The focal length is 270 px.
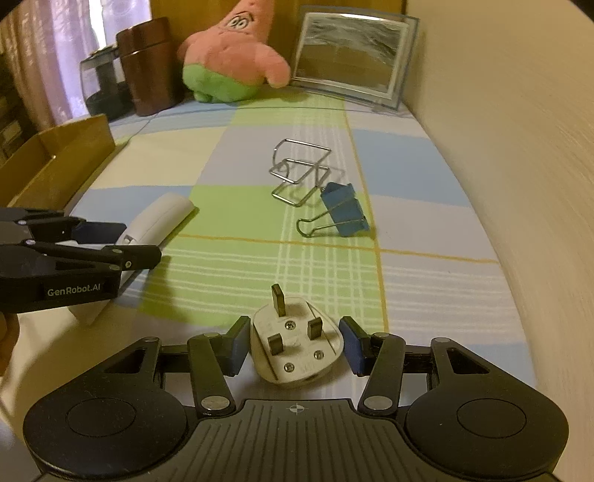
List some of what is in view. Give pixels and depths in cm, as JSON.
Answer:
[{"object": "plug", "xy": [294, 346], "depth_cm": 12.5}]

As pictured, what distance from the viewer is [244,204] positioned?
0.247 m

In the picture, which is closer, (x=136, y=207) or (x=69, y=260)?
(x=69, y=260)

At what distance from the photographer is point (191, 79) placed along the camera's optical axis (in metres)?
0.384

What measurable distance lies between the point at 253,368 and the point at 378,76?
17.40 inches

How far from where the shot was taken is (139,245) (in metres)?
0.181

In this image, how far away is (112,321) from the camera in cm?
17.0

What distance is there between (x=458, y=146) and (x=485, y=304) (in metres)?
0.202

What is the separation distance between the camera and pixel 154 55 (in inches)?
14.00

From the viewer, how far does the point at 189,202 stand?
0.781ft

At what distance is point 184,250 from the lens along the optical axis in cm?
21.3

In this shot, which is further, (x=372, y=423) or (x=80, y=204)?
(x=80, y=204)

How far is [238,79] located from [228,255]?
0.328 metres

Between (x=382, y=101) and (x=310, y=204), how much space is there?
0.275m

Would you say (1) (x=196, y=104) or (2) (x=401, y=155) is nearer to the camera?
(2) (x=401, y=155)

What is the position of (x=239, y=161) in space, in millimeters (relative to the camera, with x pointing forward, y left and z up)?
(295, 63, 107)

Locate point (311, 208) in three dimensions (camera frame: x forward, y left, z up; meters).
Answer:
(0.242, -0.013, 0.043)

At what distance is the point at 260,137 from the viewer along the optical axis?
32.9 cm
